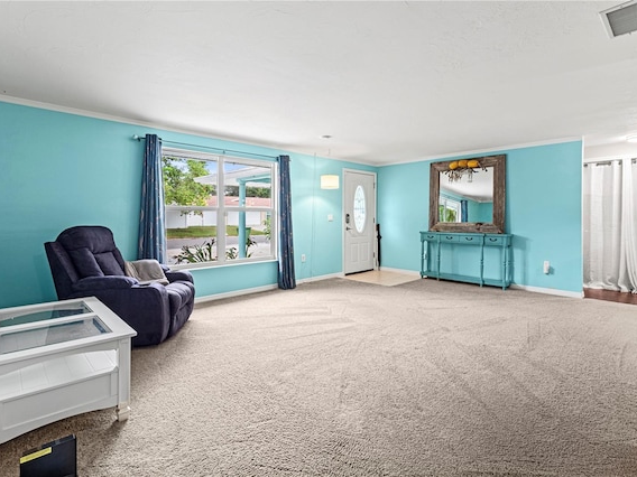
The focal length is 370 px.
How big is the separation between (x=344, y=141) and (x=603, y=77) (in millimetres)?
3126

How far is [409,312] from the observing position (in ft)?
14.3

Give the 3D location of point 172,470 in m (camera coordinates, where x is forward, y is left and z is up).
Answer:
(1.70, 0.67, -1.07)

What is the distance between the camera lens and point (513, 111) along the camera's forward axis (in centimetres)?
381

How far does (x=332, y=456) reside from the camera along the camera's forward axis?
5.86 feet

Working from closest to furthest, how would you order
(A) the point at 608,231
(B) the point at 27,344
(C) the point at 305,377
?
1. (B) the point at 27,344
2. (C) the point at 305,377
3. (A) the point at 608,231

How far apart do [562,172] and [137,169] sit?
5.69m

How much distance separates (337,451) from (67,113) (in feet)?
13.5

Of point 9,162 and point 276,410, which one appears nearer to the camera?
point 276,410

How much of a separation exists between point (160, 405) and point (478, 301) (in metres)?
4.05

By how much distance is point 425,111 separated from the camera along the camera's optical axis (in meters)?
3.84

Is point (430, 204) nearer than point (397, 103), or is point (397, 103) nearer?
point (397, 103)

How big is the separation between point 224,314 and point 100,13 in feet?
10.2

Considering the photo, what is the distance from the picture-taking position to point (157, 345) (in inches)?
130

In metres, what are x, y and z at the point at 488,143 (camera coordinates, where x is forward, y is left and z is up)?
(5.49, -2.58, 1.44)

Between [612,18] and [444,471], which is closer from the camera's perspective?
[444,471]

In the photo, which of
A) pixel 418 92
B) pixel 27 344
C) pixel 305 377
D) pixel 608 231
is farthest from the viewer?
pixel 608 231

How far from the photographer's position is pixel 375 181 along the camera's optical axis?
24.9ft

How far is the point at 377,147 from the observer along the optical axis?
575 cm

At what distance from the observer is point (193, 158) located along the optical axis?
497cm

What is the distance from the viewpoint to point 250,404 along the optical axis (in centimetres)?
228

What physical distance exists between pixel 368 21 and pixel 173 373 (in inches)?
106

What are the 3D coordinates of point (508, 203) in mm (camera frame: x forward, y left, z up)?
(5733, -3022, 562)
